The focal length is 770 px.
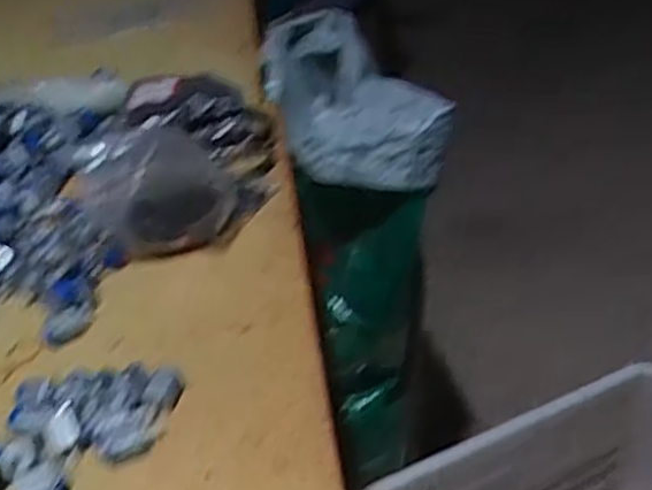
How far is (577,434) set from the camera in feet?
3.482

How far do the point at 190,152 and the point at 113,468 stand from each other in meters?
0.282

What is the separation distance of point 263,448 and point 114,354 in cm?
13.9

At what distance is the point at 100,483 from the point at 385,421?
1.685 ft

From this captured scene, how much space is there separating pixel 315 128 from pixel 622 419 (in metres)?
0.640

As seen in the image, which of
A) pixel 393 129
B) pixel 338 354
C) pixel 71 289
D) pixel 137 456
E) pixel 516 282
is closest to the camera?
pixel 137 456

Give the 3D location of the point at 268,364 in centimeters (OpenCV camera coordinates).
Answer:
(-3.7, 7.7, 49.9)

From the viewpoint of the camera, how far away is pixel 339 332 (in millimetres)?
838

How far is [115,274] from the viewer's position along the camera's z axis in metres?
0.586

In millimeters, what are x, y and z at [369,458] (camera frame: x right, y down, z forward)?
(51, 248, 891)

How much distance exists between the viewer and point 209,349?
51.6 centimetres

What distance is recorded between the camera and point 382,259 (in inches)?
32.62

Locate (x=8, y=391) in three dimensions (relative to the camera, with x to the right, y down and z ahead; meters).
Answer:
(-0.207, 0.096, 0.501)

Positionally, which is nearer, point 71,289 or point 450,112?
point 71,289

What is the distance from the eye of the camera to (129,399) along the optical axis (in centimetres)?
46.3

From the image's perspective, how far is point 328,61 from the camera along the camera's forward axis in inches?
40.06

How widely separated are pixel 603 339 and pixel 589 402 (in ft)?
2.035

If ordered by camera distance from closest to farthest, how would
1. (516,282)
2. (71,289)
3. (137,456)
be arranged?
(137,456) < (71,289) < (516,282)

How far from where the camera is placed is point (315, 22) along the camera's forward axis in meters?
1.052

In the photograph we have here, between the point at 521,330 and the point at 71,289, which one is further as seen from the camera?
the point at 521,330

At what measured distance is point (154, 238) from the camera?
59.5 centimetres

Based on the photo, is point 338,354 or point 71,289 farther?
point 338,354

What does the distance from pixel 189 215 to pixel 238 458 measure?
0.218m
